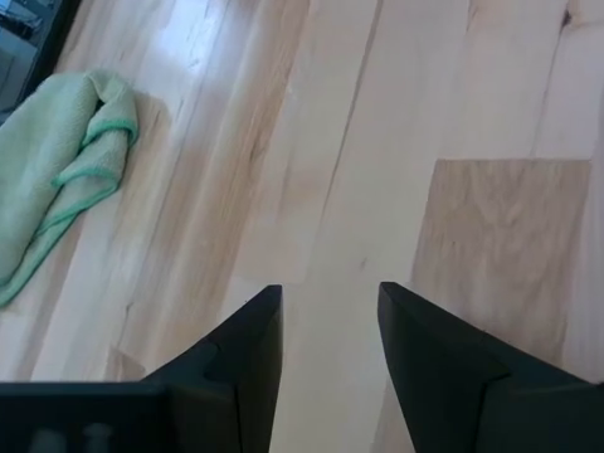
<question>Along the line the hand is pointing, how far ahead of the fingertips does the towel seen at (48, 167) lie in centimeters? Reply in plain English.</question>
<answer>For the fingertips to be even with the towel seen at (48, 167), the arm must advance 21.8 cm.</answer>
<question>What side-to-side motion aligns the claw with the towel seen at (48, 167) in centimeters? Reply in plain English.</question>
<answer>The TCP must translate sideways to align with the towel seen at (48, 167), by 20.1 cm left.</answer>
